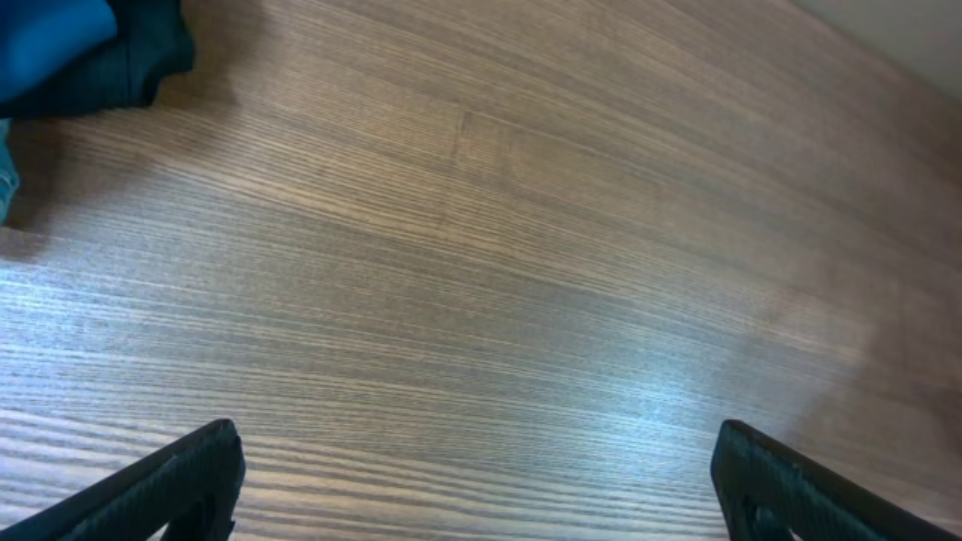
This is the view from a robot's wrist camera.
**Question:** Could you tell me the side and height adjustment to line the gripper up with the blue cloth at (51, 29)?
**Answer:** Left: 16.1 centimeters and up: 7.4 centimeters.

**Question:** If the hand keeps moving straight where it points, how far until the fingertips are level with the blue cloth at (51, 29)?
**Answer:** 13.3 centimeters.

